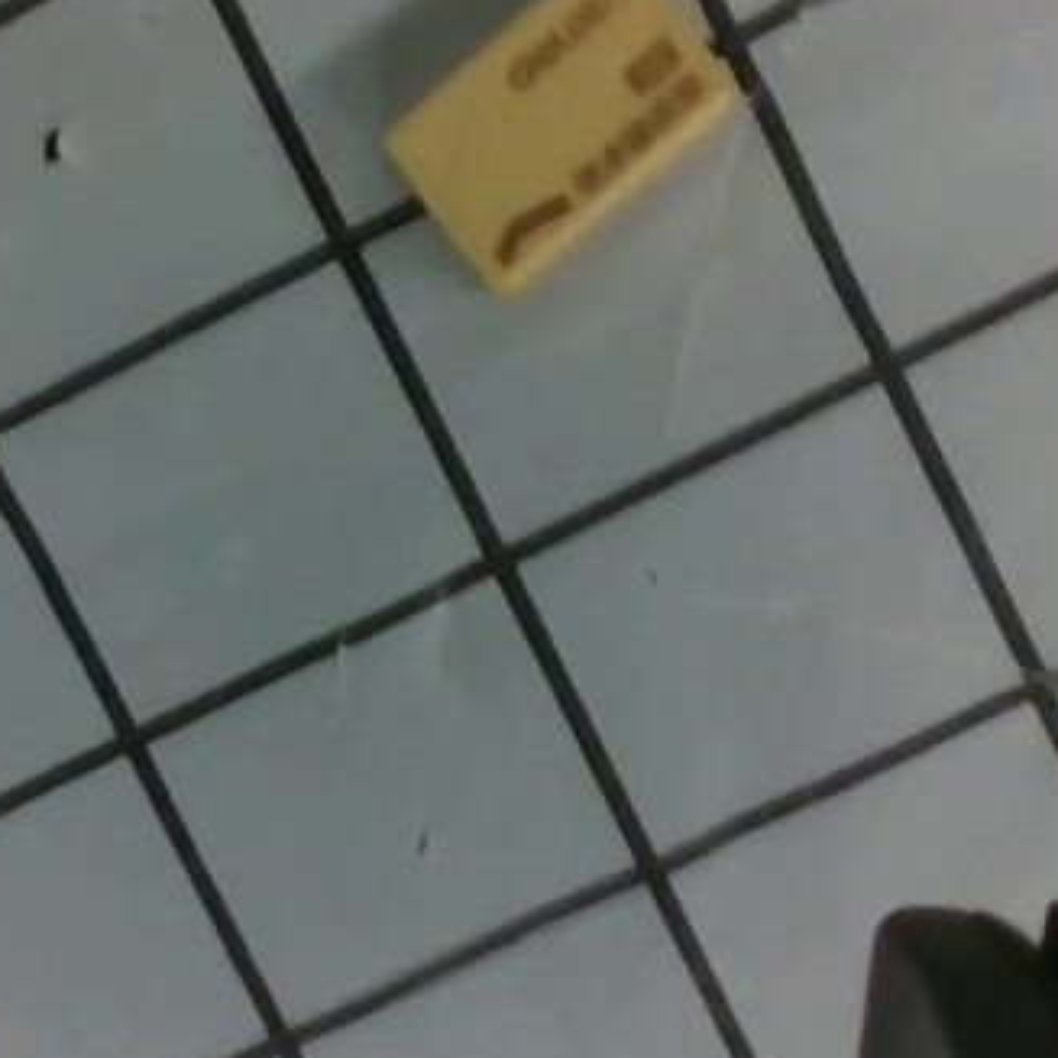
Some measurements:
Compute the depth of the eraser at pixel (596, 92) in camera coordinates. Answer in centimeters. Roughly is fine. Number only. 21
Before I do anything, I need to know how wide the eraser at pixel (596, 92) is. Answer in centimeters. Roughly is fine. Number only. 2
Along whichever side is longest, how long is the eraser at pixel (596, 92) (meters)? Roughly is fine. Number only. 0.03
